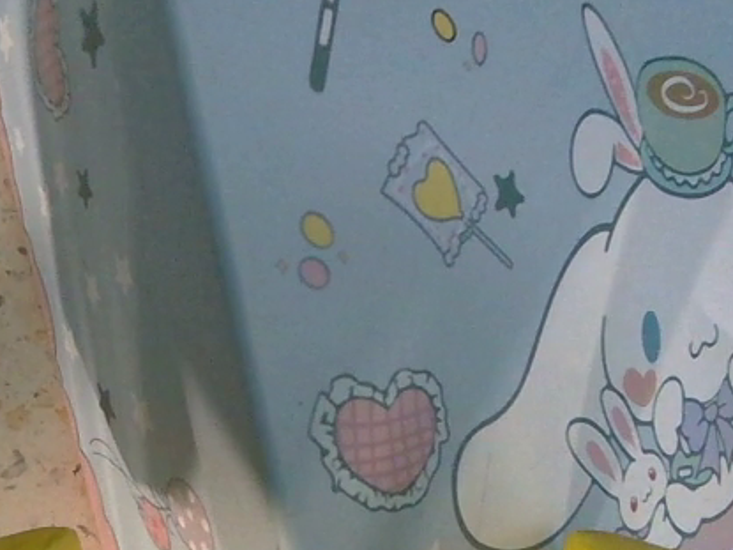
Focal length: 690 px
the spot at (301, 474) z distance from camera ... 6.7 centimetres
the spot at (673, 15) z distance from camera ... 11.7 centimetres
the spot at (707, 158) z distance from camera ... 12.4 centimetres
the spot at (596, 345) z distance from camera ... 10.0 centimetres
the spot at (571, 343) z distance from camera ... 9.6 centimetres
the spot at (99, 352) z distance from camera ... 10.0 centimetres
